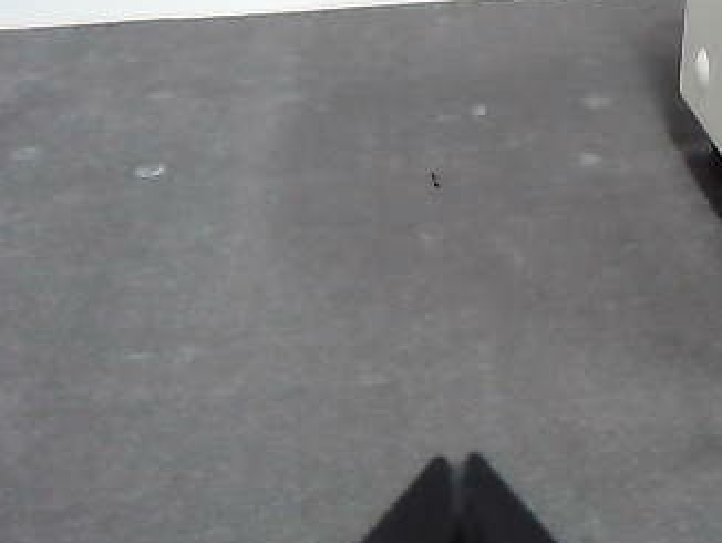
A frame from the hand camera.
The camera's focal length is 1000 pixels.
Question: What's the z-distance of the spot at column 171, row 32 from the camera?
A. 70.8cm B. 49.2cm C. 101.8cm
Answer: A

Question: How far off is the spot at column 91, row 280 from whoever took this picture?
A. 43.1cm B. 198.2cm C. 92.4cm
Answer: A

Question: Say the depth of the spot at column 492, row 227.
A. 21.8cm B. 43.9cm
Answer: B

